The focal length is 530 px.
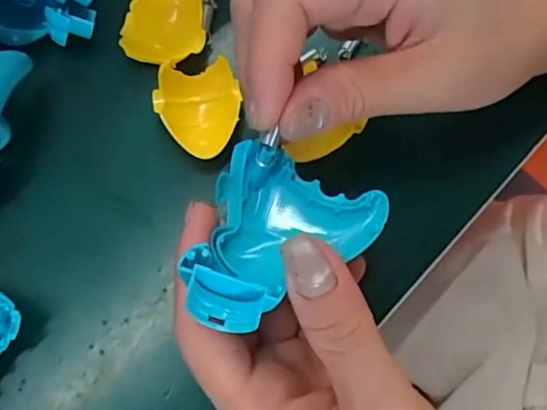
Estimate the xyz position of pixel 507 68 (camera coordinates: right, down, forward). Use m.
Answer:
(0.081, -0.048, 0.183)

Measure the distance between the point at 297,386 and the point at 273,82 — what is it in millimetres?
96

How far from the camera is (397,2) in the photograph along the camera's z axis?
0.514ft

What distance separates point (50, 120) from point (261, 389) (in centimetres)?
16.5

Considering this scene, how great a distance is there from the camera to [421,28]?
0.17m

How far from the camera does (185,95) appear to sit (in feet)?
0.80

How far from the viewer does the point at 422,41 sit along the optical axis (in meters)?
0.17

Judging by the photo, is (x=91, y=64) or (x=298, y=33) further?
(x=91, y=64)

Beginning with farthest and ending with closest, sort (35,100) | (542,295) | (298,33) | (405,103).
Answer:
1. (542,295)
2. (35,100)
3. (405,103)
4. (298,33)

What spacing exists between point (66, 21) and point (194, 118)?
0.229ft

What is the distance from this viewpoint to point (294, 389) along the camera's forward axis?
0.16 meters

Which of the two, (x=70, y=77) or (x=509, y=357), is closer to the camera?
(x=70, y=77)

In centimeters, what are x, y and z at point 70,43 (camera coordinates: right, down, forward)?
(-9.7, -7.7, 25.1)

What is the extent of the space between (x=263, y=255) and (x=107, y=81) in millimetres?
128

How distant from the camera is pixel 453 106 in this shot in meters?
0.18

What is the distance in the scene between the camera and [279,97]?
0.17m

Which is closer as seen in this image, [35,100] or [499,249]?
[35,100]

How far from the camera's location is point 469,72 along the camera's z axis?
0.581 feet

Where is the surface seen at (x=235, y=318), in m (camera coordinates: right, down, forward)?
(-0.011, 0.034, 0.158)

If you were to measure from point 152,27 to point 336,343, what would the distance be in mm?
178

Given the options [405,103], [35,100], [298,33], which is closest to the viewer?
[298,33]

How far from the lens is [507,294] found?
0.35 meters

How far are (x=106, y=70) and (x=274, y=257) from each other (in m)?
0.14
